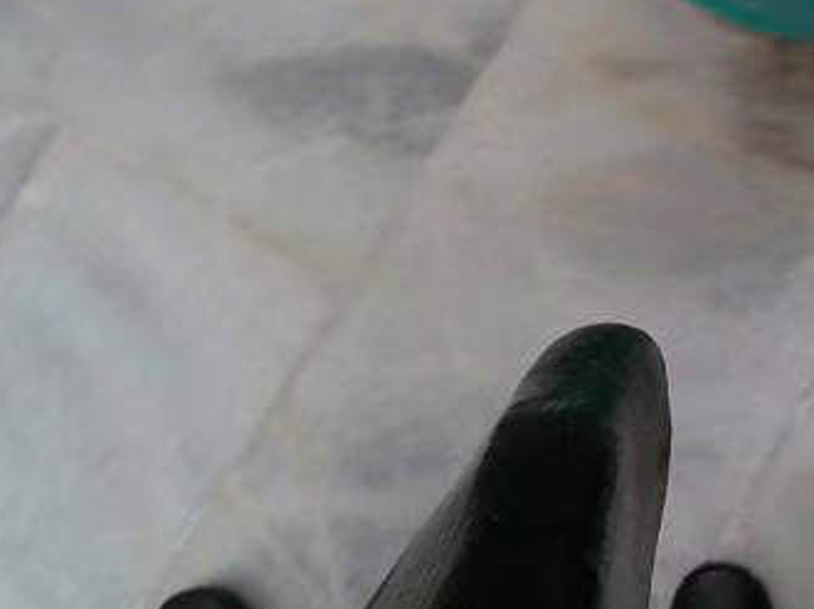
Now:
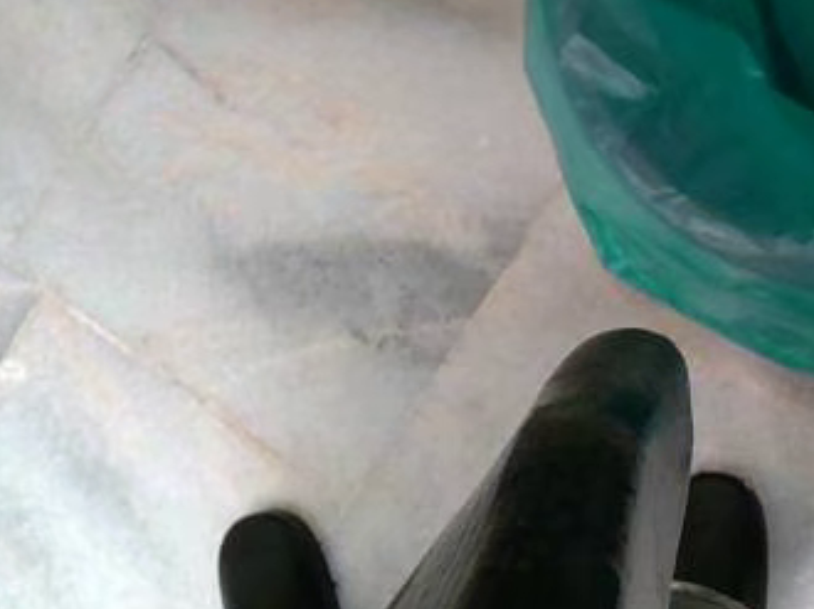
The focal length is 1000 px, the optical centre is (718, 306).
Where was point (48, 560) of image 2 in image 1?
[71, 360]
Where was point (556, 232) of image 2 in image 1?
[534, 28]
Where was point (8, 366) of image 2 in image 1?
[29, 191]
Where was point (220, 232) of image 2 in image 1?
[226, 55]
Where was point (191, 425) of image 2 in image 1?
[202, 226]
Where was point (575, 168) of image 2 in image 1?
out of view
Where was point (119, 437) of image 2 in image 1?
[136, 243]
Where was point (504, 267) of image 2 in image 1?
[488, 60]
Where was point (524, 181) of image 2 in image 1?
out of view
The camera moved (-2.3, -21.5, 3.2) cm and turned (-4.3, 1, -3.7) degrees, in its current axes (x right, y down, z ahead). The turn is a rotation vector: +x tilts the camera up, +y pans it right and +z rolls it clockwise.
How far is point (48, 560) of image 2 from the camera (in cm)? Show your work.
Match in image 1: (71, 360)
Lens distortion: small
Without the rotation = (71, 360) rotated by (4.3, -1, 3.7) degrees = (46, 242)
Parallax in y = 242 - 560 = -318 px
Pixels from centre = 242 - 306 = -64 px
Depth = (focal length * move down - pixels from centre * move ahead) / parallax = (1000 * (-21.5) - (-64) * 3.2) / (-318) = (-21500 - (-204.8)) / (-318) = -21295.2 / (-318) = 67.0 cm
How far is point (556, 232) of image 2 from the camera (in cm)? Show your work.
Match in image 1: (534, 28)
Lens distortion: small
Without the rotation = (534, 28) rotated by (4.3, -1, 3.7) degrees = (532, -68)
Parallax in y = -68 - 232 = -300 px
Pixels from centre = -68 - 306 = -374 px
Depth = (focal length * move down - pixels from centre * move ahead) / parallax = (1000 * (-21.5) - (-374) * 3.2) / (-300) = (-21500 - (-1196.8)) / (-300) = -20303.2 / (-300) = 67.7 cm
